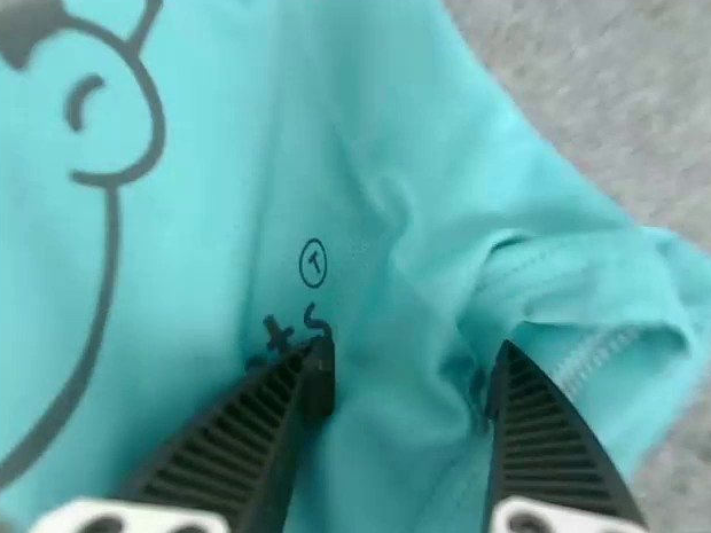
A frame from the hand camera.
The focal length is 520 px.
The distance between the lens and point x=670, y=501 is 18.3cm.
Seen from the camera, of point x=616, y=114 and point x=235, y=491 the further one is point x=616, y=114.
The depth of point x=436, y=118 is 14.2cm.
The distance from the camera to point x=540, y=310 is 13.1cm.
